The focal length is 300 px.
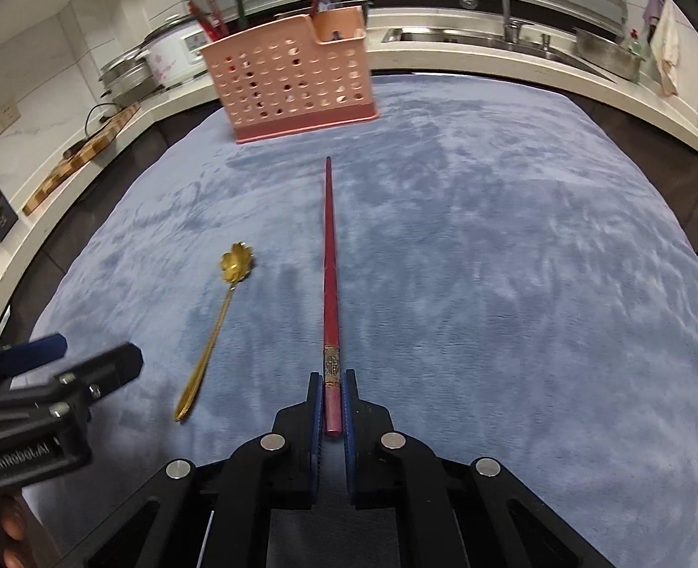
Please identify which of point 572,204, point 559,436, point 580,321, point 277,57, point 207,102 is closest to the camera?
point 559,436

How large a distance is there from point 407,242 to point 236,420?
0.14 meters

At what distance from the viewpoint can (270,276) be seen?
18.6cm

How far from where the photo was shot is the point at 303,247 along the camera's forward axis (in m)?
0.20

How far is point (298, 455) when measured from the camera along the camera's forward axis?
70 millimetres

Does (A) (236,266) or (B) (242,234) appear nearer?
(A) (236,266)

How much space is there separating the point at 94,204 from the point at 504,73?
2.764 ft

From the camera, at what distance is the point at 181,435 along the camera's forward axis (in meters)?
0.13

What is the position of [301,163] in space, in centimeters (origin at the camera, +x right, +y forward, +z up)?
(-4.3, 27.0, 11.4)

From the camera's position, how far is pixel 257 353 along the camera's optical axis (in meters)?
0.15

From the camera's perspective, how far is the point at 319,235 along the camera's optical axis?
201 mm

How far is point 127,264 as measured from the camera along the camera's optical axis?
8.92 inches

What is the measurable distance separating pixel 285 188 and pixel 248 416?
18.4 centimetres

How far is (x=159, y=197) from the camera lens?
295mm

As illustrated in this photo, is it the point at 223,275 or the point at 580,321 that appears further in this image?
the point at 223,275

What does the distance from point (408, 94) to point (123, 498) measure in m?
0.51

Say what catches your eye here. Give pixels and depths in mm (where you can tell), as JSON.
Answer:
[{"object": "faucet", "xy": [509, 28]}, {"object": "red chopstick", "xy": [330, 270], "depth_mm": 166}, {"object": "pink perforated utensil holder", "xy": [293, 83], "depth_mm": 280}]

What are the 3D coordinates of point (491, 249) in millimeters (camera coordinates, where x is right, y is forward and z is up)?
(86, 170, 22)
